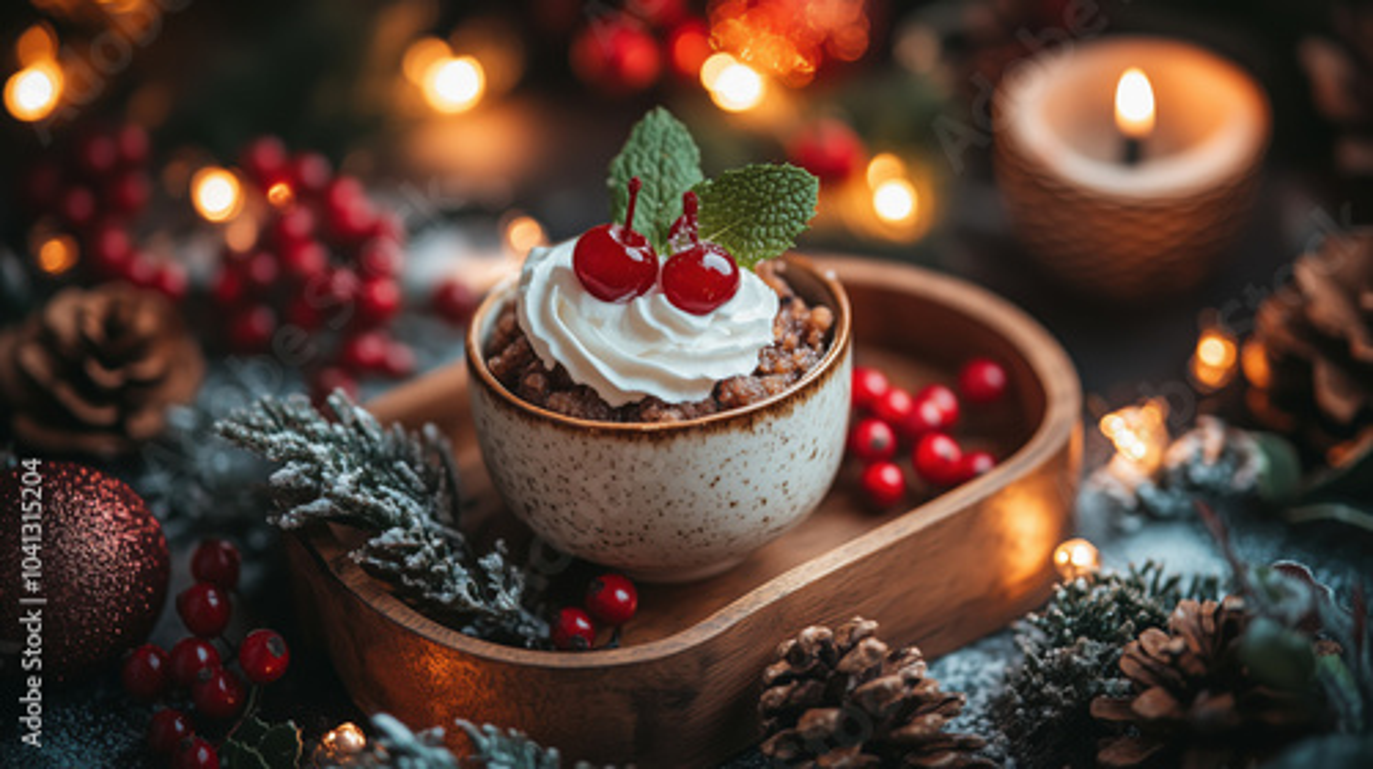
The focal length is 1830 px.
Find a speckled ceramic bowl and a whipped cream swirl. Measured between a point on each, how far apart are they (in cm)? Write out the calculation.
Speckled ceramic bowl: at (668, 462), depth ≈ 44.1 cm
Whipped cream swirl: at (641, 333), depth ≈ 45.2 cm
Gap in the image plane ≈ 3.2 cm
Depth gap = 45.2 - 44.1 = 1.1 cm
Distance = sqrt(gap in the image plane^2 + depth gap^2) = sqrt(3.2^2 + 1.1^2) = 3.4 cm
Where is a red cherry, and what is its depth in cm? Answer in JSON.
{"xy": [616, 259], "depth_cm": 45.0}
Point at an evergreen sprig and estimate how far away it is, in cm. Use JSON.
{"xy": [388, 509], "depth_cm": 46.2}
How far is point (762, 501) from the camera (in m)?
0.457
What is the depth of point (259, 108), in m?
0.650
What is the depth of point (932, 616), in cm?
48.6
